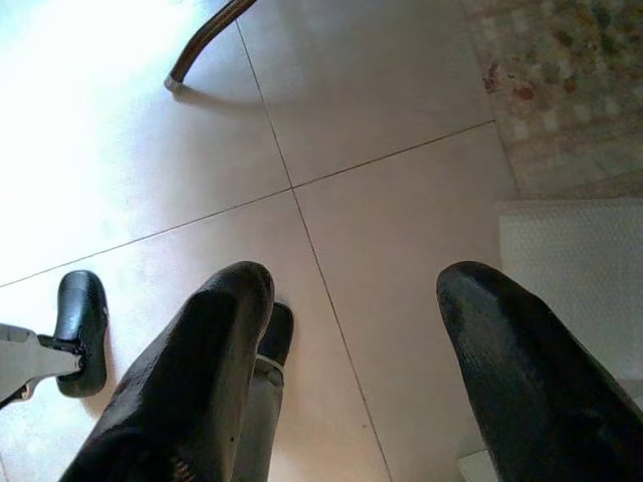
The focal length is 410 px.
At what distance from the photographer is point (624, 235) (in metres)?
0.662

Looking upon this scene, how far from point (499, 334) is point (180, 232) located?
0.632 meters

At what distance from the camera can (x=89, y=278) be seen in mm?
638

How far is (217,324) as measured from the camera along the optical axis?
7.0 cm

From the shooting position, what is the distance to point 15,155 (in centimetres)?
65.5

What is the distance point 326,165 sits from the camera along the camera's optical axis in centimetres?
65.4

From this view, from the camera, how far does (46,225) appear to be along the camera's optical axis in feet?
2.131

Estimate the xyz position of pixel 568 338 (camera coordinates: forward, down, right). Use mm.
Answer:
(66, 17, 41)

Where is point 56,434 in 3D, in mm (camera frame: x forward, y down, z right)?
(641, 313, -421)

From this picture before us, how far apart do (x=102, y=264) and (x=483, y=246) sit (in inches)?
24.33

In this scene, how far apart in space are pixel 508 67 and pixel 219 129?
1.631 feet

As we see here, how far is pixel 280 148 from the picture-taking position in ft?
2.141

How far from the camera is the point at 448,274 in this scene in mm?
99

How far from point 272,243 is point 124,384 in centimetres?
59.0

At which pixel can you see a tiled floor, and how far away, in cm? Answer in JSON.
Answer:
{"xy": [383, 119], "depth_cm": 65.8}
